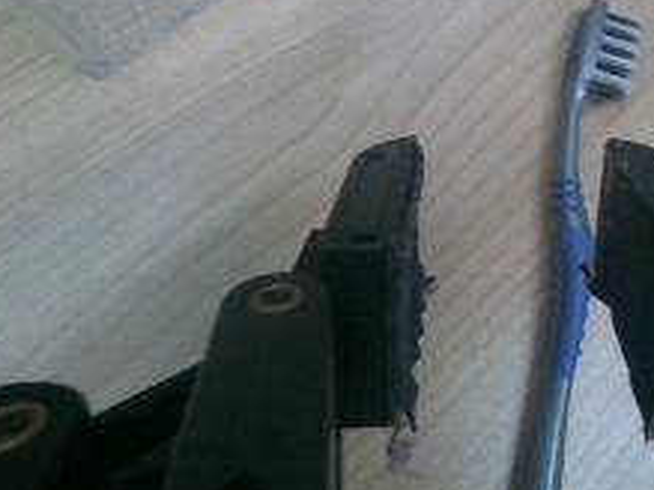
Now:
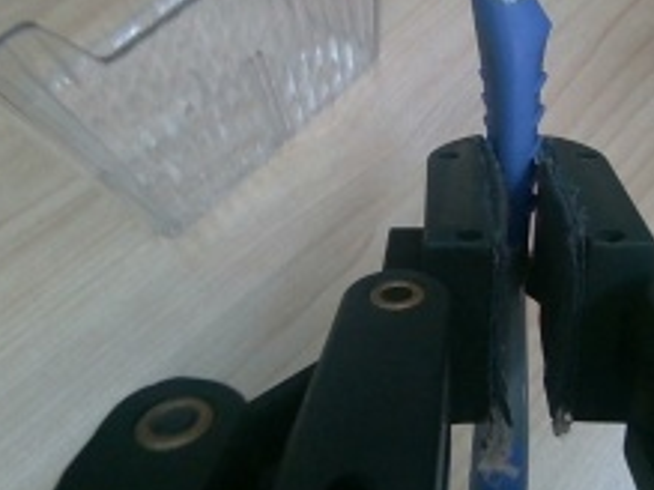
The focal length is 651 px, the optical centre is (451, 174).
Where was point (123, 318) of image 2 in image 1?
[37, 166]
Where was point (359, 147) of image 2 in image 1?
out of view
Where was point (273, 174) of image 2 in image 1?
[225, 16]
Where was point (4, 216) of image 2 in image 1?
out of view
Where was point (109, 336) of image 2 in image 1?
[18, 185]
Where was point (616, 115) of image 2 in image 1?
out of view
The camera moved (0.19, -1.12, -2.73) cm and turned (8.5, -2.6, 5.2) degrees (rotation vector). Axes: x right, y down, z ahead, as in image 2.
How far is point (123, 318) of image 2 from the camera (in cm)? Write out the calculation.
Match in image 1: (37, 166)
Lens distortion: small
With the camera's turn undone = (37, 166) rotated by (-8.5, 2.6, -5.2) degrees = (78, 298)
Parallax in x = 78 - 123 = -45 px
Pixels from centre = 78 - 451 = -373 px
Depth = (focal length * move right - pixels from centre * move ahead) / parallax = (651 * 0.19 - (-373) * (-2.73)) / (-45) = (123.69 - 1018.29) / (-45) = -894.6 / (-45) = 19.9 cm
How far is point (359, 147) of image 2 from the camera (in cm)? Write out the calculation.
Match in image 1: out of view, so can't triangulate
Depth ~ 22.0 cm
